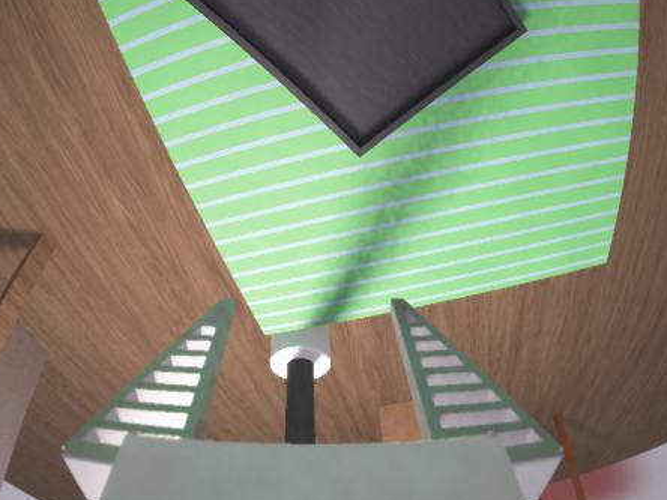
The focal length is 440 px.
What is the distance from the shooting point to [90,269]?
151.0 centimetres

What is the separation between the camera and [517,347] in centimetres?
196.2

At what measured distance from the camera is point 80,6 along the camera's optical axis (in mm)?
908

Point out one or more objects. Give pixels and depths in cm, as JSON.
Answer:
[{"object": "tray", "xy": [347, 2], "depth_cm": 33.8}]

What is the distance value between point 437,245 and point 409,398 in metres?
1.863

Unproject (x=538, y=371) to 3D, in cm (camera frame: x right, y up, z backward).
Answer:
(109.4, -64.0, -213.0)

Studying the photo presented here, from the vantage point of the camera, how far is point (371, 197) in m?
0.477

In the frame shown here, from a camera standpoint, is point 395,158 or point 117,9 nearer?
point 117,9

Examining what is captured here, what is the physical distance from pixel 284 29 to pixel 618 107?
36.4 cm

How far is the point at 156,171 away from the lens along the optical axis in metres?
1.265

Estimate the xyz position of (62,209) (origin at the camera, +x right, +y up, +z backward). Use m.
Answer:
(-0.928, 0.143, -1.323)

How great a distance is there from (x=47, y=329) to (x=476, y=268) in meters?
1.952

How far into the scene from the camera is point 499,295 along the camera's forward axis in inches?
67.14

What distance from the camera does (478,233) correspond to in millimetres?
517

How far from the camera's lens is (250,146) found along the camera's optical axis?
429 mm

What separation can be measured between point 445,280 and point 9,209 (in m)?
1.515
